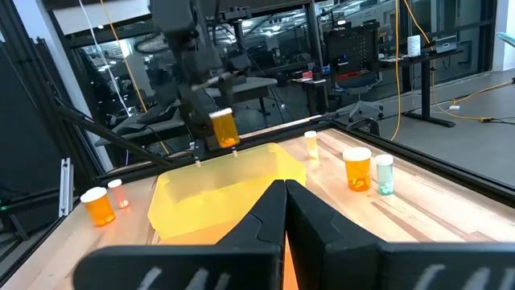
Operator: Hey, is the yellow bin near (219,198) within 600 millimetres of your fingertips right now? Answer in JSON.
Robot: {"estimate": true}
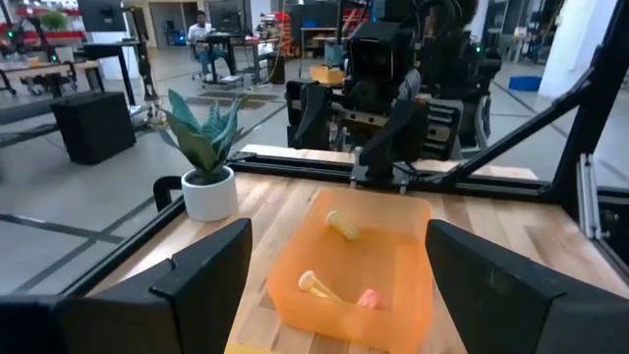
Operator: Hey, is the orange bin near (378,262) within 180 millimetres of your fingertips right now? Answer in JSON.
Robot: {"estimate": false}
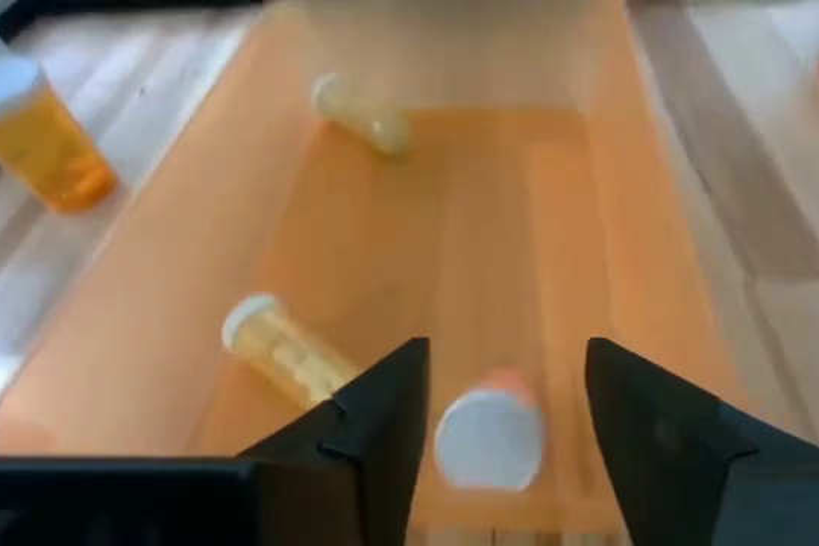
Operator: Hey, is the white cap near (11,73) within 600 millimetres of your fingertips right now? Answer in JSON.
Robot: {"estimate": true}
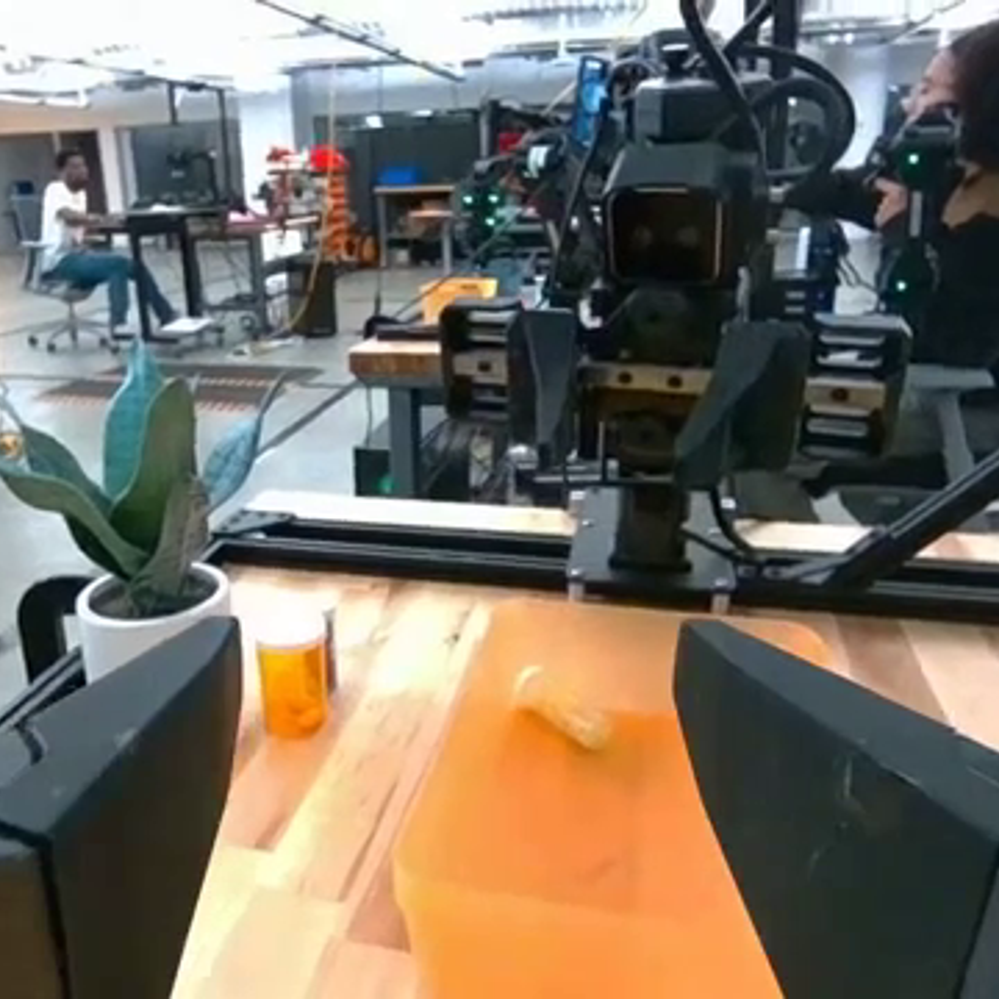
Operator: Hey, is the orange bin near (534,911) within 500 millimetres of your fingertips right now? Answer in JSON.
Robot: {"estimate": true}
